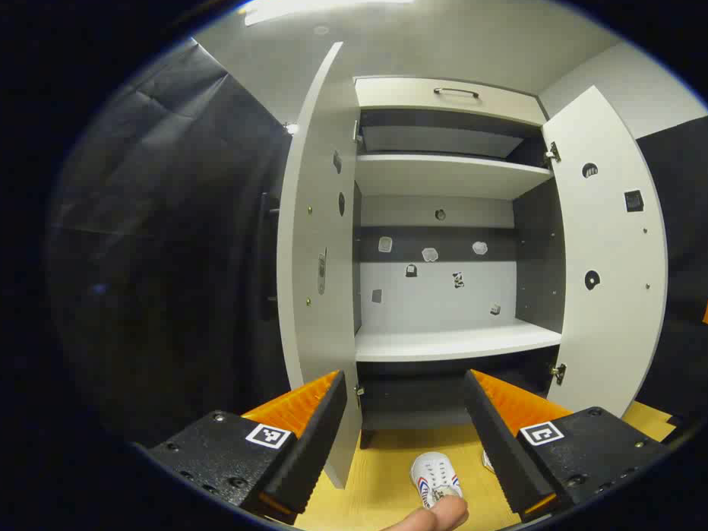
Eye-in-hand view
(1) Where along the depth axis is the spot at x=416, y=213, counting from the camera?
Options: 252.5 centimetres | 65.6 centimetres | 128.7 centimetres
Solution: 65.6 centimetres
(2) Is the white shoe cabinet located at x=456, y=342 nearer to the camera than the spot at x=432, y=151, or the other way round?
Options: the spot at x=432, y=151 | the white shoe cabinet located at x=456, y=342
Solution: the white shoe cabinet located at x=456, y=342
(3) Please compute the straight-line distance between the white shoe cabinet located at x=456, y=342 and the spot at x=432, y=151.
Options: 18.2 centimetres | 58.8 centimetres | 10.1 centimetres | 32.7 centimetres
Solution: 58.8 centimetres
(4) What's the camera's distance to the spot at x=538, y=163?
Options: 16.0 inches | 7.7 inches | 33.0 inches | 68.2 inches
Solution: 16.0 inches
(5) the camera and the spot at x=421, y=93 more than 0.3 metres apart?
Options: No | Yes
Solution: Yes
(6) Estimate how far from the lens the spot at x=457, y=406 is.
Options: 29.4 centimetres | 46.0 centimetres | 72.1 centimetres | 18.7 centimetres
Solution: 46.0 centimetres
